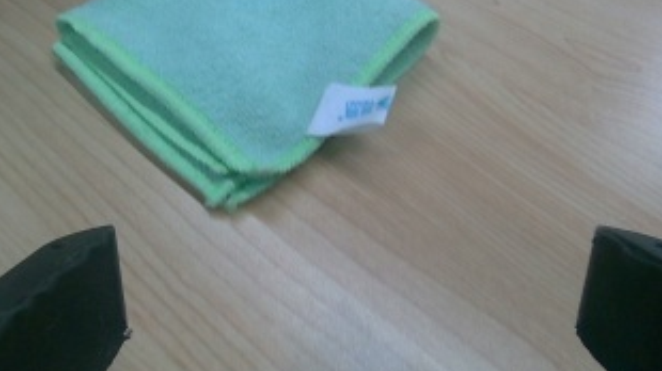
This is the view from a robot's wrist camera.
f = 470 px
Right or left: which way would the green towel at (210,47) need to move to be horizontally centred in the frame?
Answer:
right
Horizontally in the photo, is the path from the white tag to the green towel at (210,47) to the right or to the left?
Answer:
left
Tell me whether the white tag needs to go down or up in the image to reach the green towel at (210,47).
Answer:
up
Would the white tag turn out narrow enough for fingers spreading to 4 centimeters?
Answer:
Yes.
